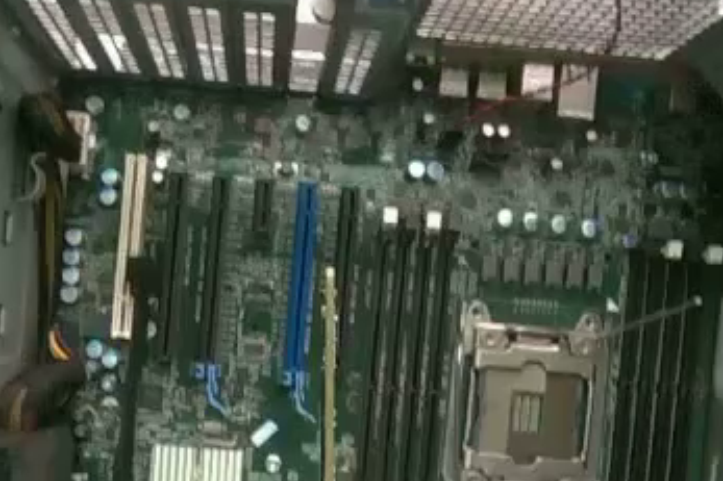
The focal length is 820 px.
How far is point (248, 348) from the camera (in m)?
0.401
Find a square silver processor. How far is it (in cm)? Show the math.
Position in the image: (530, 384)
Endpoints: (450, 404), (600, 419)
Span in the image = sqrt((600 - 450)^2 + (419 - 404)^2) = 151 px
Physical span: about 7.5 cm
Distance from the camera = focal length * physical span / span in the image = 820 * 7.5 / 151 = 40.7 cm
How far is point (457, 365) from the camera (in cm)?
40.4
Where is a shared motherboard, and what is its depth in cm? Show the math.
Position in the image: (521, 252)
Endpoints: (83, 350), (705, 392)
Span in the image = sqrt((705 - 83)^2 + (392 - 350)^2) = 623 px
Physical span: about 30.8 cm
Distance from the camera = focal length * physical span / span in the image = 820 * 30.8 / 623 = 40.5 cm
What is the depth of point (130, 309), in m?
0.387
